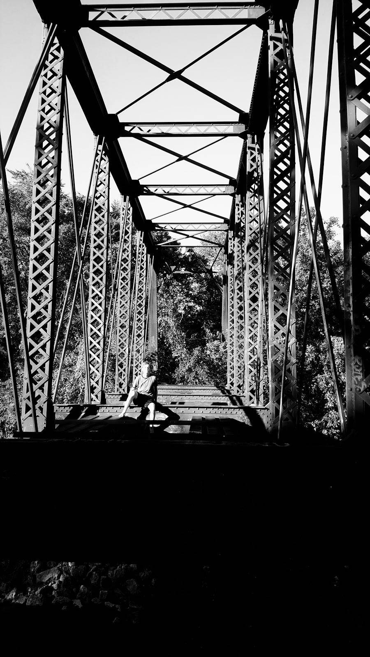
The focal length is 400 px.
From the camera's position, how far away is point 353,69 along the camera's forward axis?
333 centimetres

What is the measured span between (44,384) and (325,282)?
2058 centimetres

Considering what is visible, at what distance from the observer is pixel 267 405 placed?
24.8 feet

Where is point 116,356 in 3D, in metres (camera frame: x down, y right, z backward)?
(1.02, -2.47, -14.36)

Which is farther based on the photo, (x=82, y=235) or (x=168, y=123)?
(x=82, y=235)

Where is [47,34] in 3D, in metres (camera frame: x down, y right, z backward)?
(-4.99, -2.32, -6.74)

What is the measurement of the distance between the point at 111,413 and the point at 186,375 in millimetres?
22090

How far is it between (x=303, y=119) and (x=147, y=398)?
5685mm

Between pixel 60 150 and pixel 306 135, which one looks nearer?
pixel 306 135

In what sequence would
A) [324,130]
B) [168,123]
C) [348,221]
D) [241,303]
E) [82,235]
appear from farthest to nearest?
[82,235] > [241,303] > [168,123] > [324,130] > [348,221]

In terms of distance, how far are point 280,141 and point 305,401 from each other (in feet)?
67.0

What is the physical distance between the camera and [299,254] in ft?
78.3

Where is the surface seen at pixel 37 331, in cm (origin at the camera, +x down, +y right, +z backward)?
(4, -235, -633)

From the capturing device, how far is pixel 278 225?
749cm

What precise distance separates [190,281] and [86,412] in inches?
1041

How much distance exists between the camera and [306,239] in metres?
25.6

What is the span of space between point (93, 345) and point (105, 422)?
149 inches

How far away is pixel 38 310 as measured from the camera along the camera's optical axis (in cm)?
630

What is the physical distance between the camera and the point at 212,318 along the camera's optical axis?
34.7m

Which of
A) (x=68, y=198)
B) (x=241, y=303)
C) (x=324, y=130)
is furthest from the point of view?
(x=68, y=198)

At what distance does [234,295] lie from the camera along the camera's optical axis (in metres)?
16.8

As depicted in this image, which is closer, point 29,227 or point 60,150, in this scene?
point 60,150

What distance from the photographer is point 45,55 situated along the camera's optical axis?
21.3 feet
